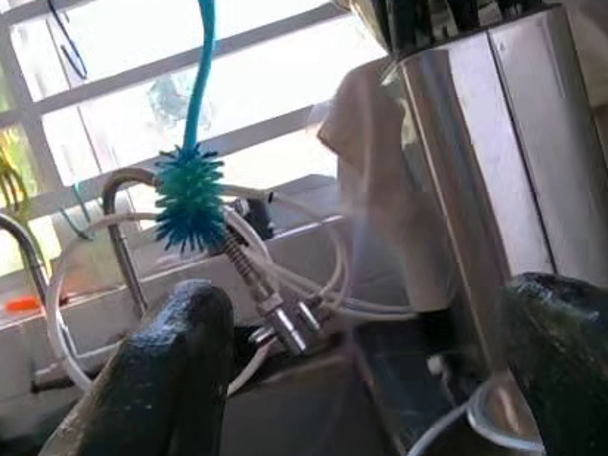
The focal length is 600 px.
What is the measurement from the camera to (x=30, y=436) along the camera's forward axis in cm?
62.5

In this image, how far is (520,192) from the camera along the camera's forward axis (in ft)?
1.165

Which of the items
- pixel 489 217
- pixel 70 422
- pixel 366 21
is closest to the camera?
pixel 70 422

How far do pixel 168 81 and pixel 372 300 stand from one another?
338 mm

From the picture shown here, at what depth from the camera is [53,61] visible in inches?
26.71

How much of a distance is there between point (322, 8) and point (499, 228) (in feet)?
1.326

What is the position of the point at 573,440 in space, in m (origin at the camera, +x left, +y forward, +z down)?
(-0.035, 0.076, 0.028)

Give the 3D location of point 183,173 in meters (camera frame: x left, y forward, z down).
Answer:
(0.097, 0.481, -0.044)

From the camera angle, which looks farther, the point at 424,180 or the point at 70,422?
the point at 424,180

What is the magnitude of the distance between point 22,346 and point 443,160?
50.5 centimetres

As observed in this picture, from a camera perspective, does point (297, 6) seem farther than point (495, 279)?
Yes

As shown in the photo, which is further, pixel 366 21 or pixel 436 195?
pixel 366 21

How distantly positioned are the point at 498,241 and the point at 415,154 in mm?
76

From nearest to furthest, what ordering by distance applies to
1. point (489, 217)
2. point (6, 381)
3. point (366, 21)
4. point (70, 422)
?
point (70, 422), point (489, 217), point (366, 21), point (6, 381)

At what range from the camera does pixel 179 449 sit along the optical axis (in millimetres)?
62

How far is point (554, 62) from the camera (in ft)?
1.174

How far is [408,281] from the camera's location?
51.9cm

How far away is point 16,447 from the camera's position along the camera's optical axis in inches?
24.48

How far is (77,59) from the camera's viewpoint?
26.71 inches

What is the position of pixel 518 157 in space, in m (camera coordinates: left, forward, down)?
(-0.128, 0.354, -0.042)

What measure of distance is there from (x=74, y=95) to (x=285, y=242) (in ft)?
0.971

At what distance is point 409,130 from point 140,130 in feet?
1.340

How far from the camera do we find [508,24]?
357 millimetres
